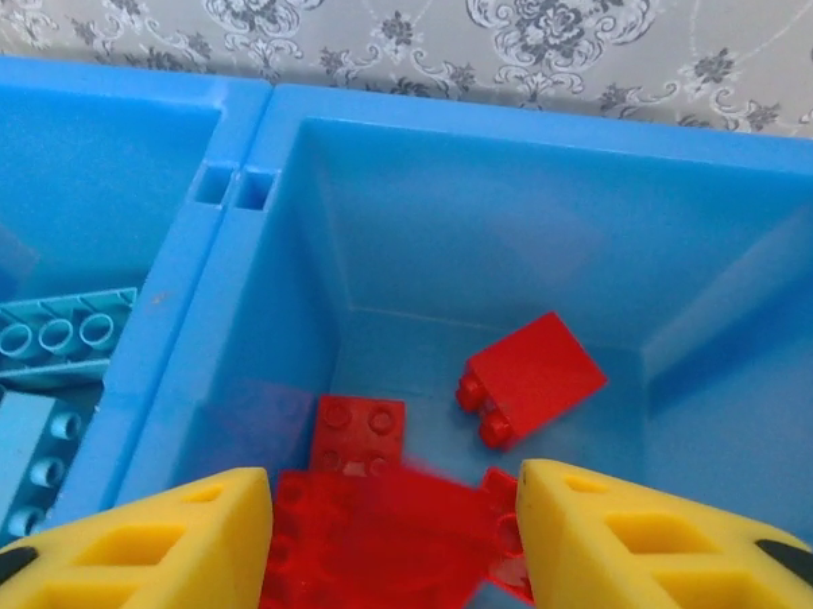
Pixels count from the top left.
(1) After a horizontal flip of the picture, which one should I tell a viewer is the leftmost, the light blue bricks at [49, 332] or the sorted red bricks at [531, 373]?
Solution: the sorted red bricks
(2) To crop away whatever lies beyond the sorted red bricks at [531, 373], on the side opposite the light blue bricks at [49, 332], which edge of the image would you trim, left or right?
Solution: right
